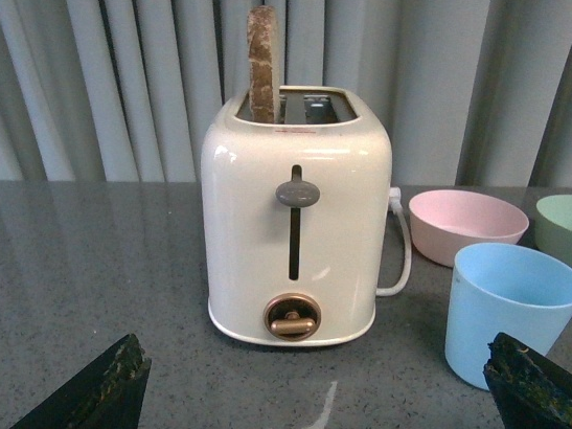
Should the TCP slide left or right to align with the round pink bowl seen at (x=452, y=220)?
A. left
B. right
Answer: B
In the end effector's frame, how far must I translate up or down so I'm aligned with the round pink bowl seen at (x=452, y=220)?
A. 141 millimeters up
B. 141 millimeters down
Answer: B
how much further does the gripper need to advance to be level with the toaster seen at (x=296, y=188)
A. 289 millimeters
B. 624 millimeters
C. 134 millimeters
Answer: C
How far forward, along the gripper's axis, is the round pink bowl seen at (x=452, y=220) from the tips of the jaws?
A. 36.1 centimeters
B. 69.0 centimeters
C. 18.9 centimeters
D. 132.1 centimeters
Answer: A
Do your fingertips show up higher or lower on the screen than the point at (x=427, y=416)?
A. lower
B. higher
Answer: B
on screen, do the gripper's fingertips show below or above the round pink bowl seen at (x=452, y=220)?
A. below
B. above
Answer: A
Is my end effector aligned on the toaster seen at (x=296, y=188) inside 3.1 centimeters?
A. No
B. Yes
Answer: B
